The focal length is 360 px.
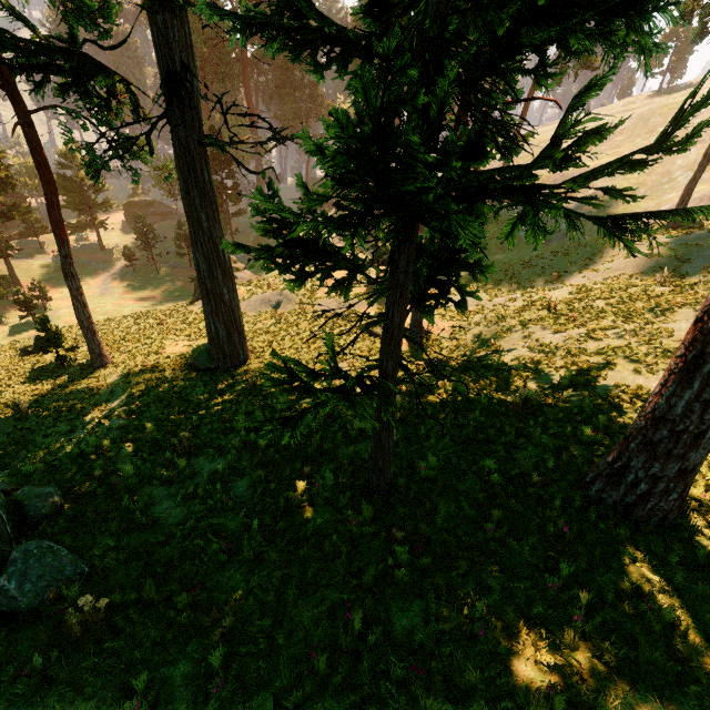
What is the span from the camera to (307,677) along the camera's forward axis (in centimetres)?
436

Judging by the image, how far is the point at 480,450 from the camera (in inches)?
314

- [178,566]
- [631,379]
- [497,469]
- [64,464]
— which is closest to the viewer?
[178,566]

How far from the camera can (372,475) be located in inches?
273

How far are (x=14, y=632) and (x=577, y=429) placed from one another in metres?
10.8

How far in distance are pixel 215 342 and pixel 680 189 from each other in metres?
43.3

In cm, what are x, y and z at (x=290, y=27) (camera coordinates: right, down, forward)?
(-71, -357, 386)

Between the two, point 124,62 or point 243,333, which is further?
point 124,62

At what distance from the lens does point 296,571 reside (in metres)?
5.66

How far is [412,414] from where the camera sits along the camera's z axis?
987cm

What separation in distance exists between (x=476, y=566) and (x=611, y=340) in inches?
433

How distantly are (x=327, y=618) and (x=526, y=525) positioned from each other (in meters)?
3.55

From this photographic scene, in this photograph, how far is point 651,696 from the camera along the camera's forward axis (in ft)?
13.0

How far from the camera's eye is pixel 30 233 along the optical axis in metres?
50.4

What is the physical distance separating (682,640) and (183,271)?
172 feet

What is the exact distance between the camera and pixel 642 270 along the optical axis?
70.9 feet

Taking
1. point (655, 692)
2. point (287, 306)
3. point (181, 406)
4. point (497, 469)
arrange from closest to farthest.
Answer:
point (655, 692) → point (497, 469) → point (181, 406) → point (287, 306)

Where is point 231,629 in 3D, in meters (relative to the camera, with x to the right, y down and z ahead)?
(-1.70, 3.77, 4.88)

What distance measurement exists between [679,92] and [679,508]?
242 ft

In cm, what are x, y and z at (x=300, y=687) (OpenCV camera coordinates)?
(-66, 399, 427)

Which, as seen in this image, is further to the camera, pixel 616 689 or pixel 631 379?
pixel 631 379

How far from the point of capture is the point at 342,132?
2.38m
